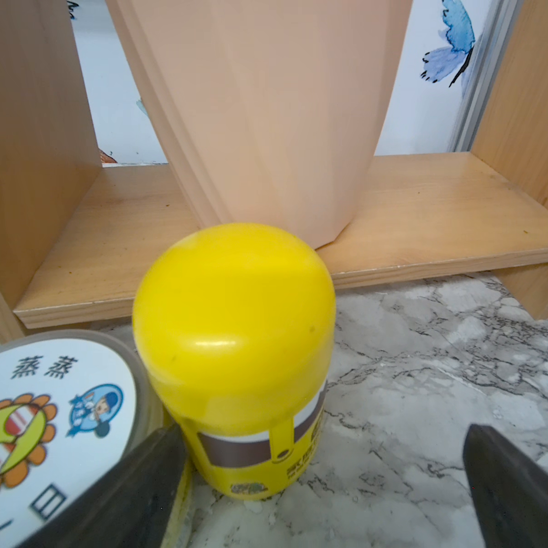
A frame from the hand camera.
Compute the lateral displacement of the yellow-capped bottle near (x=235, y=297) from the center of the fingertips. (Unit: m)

Left by 0.026 meters.

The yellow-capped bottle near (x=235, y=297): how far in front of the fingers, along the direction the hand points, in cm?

2.1 centimeters.

